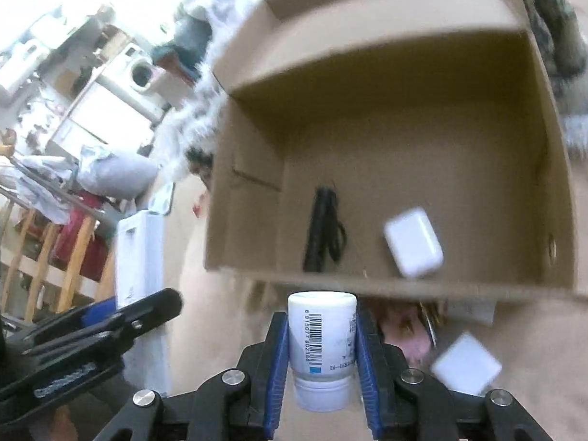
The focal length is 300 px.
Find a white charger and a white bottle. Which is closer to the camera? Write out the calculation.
White charger: pixel (413, 242), depth ≈ 23.9 cm
White bottle: pixel (322, 348), depth ≈ 10.1 cm
Depths: 10.1 < 23.9
Closer to the camera: white bottle
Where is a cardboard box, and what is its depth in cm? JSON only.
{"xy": [560, 182], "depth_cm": 13.2}
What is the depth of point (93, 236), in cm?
141.6
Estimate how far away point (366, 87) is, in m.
0.24
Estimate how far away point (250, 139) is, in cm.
28.9
